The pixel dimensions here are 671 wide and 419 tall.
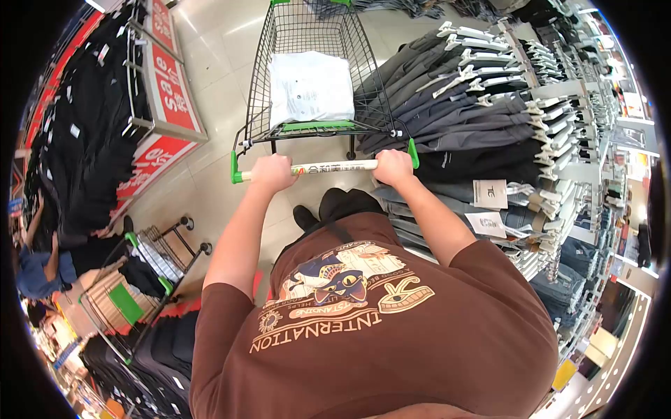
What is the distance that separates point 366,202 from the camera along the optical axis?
687 millimetres

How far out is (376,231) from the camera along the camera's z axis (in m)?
0.590

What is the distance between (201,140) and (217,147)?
270mm

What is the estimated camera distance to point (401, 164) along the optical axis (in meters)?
0.526

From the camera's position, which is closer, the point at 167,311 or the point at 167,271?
the point at 167,271

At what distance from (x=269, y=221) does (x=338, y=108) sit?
2.720 feet

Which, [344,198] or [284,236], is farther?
[284,236]

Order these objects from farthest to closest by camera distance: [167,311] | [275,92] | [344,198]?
[167,311] → [275,92] → [344,198]

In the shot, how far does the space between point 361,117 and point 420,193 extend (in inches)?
26.47

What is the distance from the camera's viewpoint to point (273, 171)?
18.64 inches

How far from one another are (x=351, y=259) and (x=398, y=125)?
1.828 ft

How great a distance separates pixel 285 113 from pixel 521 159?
877 millimetres

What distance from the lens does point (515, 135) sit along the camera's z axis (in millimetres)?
326

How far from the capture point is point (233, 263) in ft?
1.150

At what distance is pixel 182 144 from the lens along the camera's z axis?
0.942 metres

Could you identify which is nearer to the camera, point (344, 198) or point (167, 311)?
point (344, 198)

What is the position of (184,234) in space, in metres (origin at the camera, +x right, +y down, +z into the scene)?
(-1.070, 0.149, 1.223)

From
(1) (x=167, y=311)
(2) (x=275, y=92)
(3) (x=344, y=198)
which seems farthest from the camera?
(1) (x=167, y=311)

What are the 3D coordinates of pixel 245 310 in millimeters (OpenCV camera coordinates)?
(-149, 157, 299)

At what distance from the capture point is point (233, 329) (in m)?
0.255

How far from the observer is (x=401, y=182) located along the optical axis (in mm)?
516

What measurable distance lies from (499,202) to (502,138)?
16.4 centimetres

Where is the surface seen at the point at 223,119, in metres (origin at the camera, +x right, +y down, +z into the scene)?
(-0.835, -0.687, 1.295)
